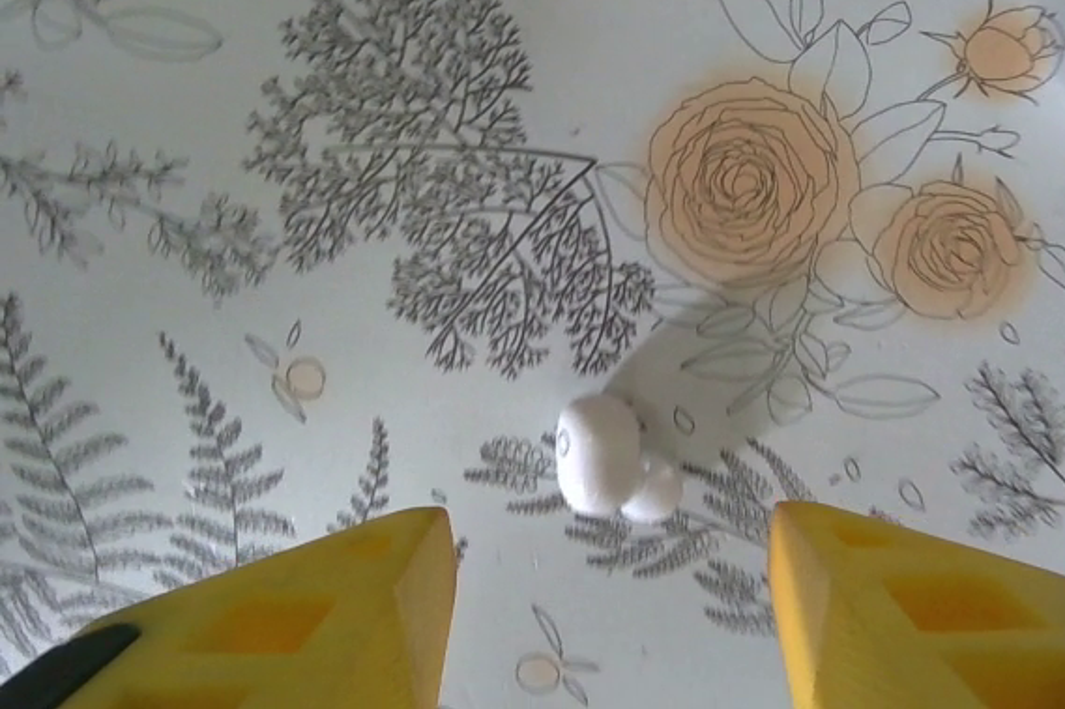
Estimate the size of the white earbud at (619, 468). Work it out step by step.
True size: about 2.0 cm
Endpoints: (619, 399), (619, 511)
Apparent size = 511 - 399 = 112 px
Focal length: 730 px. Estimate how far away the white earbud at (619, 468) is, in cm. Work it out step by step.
Depth = focal length * true size / apparent size = 730 * 2.0 / 112 = 13.0 cm
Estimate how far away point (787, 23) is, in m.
0.136
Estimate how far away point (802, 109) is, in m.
0.137
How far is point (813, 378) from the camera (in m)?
0.141
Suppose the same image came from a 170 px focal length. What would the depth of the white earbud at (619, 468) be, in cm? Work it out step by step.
Depth = focal length * true size / apparent size = 170 * 2.0 / 112 = 3.0 cm
